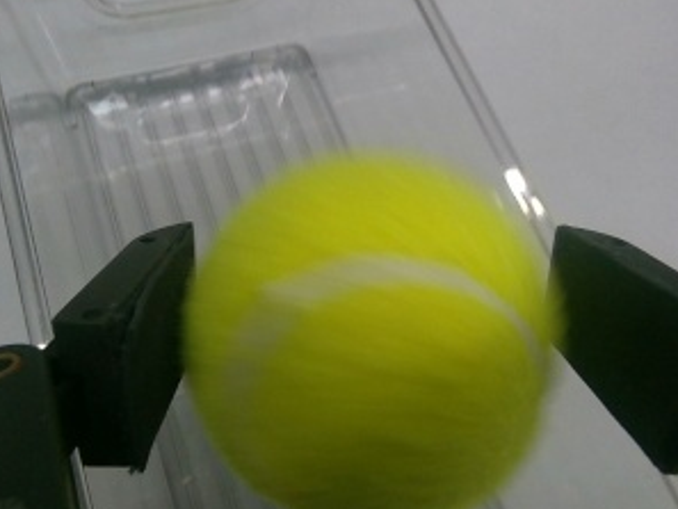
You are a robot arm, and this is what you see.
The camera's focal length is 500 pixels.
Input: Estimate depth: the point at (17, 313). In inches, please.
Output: 6 inches
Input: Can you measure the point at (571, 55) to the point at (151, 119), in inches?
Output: 7 inches
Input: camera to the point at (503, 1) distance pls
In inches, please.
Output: 9 inches
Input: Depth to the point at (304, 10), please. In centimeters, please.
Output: 21 centimeters
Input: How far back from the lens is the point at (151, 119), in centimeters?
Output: 18 centimeters
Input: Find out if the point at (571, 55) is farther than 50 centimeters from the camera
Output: no
